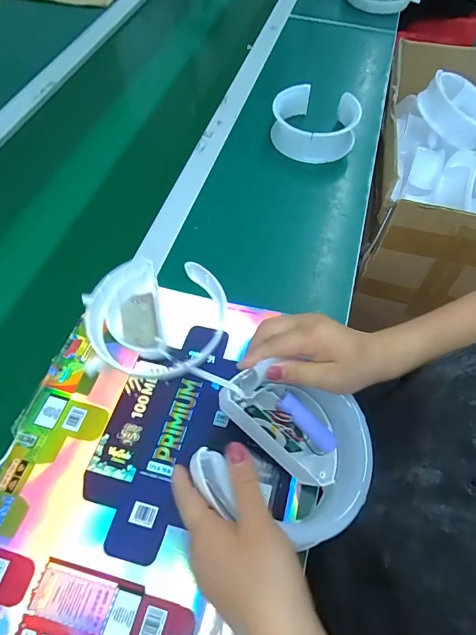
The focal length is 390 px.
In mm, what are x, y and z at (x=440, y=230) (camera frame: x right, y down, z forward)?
(294, -126, 539)

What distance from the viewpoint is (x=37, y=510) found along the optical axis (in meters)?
0.370

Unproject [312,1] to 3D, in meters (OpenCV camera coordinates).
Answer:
(0.181, -0.765, 0.902)

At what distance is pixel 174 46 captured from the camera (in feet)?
4.334

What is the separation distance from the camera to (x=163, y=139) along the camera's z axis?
1.660 metres

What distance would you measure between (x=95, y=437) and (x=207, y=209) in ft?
1.055

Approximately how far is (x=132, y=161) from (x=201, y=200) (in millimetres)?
1328

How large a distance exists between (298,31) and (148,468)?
0.990m

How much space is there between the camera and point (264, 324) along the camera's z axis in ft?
1.179

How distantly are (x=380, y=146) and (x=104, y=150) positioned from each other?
1314mm

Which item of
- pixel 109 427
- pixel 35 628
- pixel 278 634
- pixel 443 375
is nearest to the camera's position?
pixel 278 634

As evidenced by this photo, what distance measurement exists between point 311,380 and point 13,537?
0.294 meters

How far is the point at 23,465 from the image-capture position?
1.279 ft

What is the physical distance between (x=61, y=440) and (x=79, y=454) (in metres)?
0.025

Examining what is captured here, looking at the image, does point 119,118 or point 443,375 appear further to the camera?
point 119,118

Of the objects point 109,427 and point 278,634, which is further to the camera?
point 109,427

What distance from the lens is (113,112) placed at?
1.506m

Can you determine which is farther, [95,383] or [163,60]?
[163,60]

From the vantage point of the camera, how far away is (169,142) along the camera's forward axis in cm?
167.8

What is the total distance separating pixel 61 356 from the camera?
45.1cm

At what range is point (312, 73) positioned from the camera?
97.8cm

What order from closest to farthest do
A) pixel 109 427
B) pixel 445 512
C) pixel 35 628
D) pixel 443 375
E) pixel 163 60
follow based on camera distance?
1. pixel 445 512
2. pixel 443 375
3. pixel 35 628
4. pixel 109 427
5. pixel 163 60

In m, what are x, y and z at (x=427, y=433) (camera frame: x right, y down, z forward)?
(0.132, 0.080, 0.262)
